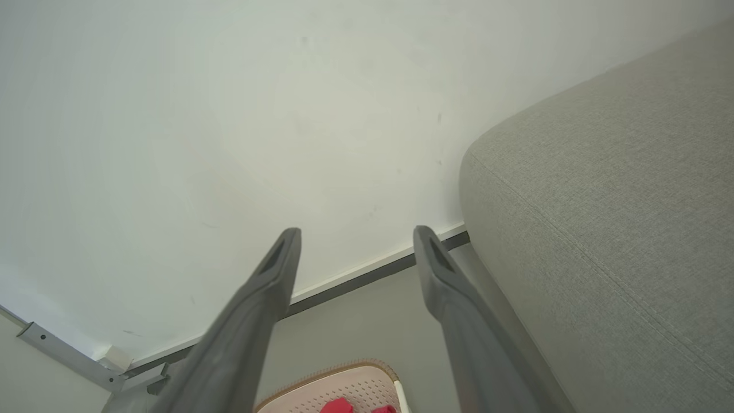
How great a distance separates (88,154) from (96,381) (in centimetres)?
60.2

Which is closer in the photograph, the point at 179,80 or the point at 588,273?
the point at 588,273

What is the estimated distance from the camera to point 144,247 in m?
0.65

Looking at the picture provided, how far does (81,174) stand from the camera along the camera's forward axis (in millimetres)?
553

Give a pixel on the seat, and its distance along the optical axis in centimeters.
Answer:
(608, 230), 23.9 centimeters

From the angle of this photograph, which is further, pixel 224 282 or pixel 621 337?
pixel 224 282

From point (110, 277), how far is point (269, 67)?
25.54 inches

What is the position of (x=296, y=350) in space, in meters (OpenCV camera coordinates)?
(-0.178, 0.381, 0.728)

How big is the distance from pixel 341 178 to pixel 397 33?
29.7 cm

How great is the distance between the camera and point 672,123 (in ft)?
0.87

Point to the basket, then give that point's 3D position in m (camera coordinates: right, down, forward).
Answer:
(349, 385), at (-0.026, 0.309, 0.475)

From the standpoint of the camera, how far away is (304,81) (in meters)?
0.52

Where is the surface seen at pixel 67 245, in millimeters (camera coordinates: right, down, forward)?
(-690, 94, 621)

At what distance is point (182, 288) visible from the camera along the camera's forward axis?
708mm

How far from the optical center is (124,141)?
1.753 ft

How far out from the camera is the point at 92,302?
0.70m

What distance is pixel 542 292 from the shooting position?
0.963ft

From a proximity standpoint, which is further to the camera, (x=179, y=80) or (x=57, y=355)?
(x=57, y=355)

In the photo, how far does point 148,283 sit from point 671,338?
91.7 centimetres
